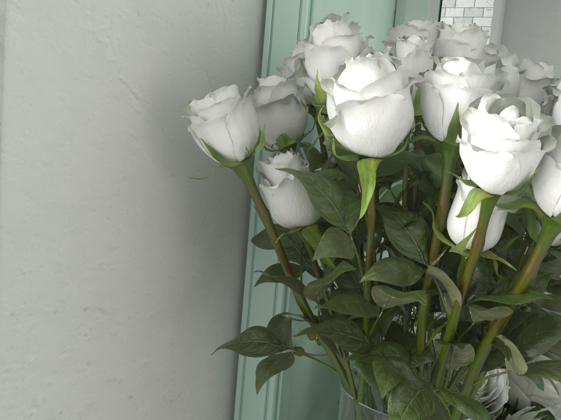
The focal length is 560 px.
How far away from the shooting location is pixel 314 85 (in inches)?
16.8

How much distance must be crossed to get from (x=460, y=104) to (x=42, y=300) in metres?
0.32

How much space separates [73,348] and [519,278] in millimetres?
331

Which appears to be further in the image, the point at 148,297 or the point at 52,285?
the point at 148,297

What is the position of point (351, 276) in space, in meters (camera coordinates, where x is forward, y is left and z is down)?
(0.49, -0.06, 0.06)

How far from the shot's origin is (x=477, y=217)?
0.38 metres

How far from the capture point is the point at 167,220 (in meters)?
0.52

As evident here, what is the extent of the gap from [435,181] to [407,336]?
0.45 feet

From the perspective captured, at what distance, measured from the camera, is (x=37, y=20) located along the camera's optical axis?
36 centimetres

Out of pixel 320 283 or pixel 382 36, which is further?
pixel 382 36

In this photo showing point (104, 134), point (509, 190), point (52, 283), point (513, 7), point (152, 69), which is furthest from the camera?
point (513, 7)

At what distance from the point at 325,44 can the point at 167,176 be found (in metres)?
0.19

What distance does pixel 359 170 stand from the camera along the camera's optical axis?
0.37m

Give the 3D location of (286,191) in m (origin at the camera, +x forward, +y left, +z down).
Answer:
(0.44, 0.00, -0.01)

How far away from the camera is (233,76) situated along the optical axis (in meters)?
0.60

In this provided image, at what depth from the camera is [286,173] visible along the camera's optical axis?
0.44 metres

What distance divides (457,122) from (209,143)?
0.18 meters

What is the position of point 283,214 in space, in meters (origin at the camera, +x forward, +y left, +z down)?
(0.45, 0.00, 0.00)

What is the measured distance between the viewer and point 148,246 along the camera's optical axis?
1.65ft

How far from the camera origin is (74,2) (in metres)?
0.38

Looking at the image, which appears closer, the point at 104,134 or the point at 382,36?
the point at 104,134

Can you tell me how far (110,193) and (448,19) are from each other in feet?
2.45

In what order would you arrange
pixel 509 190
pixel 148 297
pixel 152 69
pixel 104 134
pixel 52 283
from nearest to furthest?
pixel 509 190 < pixel 52 283 < pixel 104 134 < pixel 152 69 < pixel 148 297
